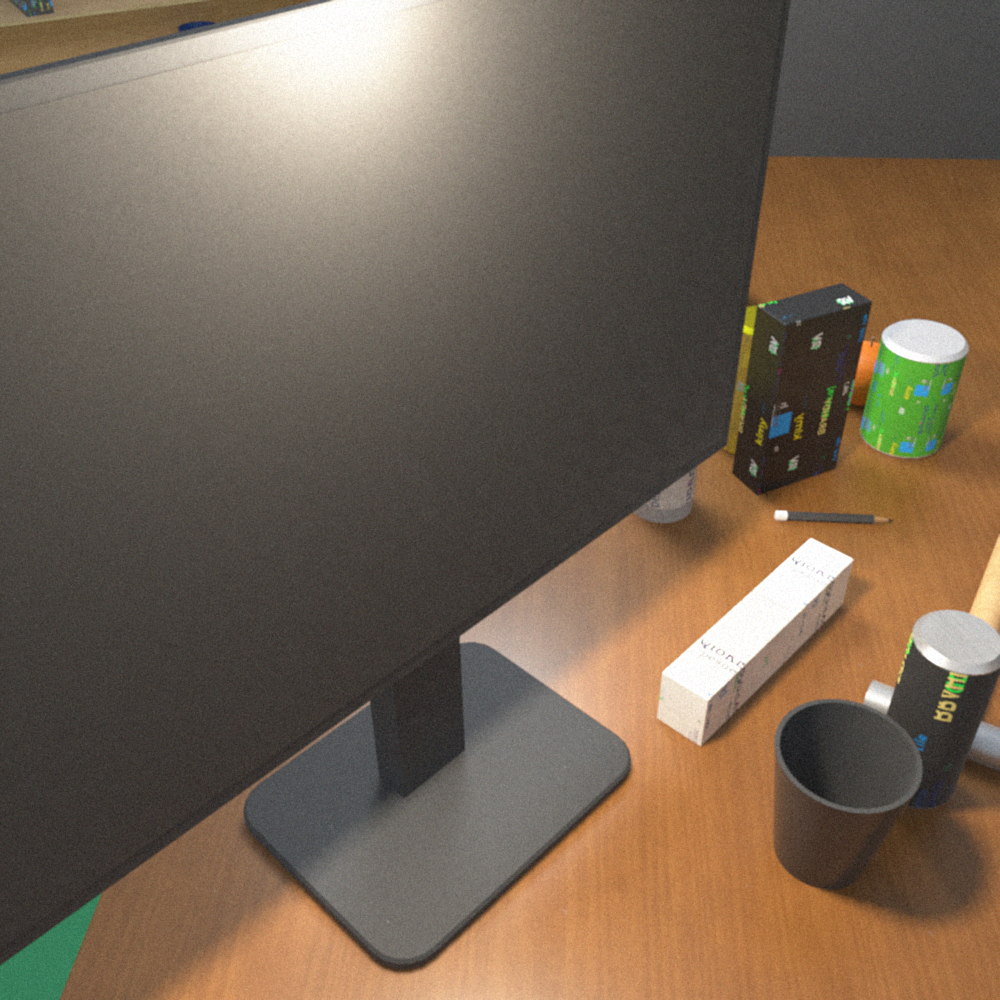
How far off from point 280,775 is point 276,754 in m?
0.160

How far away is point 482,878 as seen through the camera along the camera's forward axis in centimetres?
65.8

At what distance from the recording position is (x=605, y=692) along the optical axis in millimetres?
787

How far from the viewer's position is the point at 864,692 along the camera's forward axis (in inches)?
30.90

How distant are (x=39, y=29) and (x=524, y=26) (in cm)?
226.5

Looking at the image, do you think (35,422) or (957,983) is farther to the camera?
(957,983)

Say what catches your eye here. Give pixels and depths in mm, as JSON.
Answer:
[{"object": "pencil", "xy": [829, 517], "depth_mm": 933}]

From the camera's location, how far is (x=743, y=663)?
0.743 metres

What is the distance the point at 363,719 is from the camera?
2.483ft

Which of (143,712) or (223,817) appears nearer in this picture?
(143,712)

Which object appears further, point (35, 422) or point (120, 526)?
point (120, 526)

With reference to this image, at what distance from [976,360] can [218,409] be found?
946mm

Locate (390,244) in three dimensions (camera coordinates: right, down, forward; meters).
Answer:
(-0.048, -0.111, 0.472)

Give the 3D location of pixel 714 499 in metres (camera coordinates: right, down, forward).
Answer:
(0.191, 0.000, 0.966)

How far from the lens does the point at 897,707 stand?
674mm

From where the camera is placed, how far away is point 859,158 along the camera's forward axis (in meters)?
1.610

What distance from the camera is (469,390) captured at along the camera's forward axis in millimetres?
556

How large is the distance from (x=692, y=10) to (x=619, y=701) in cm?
45.5
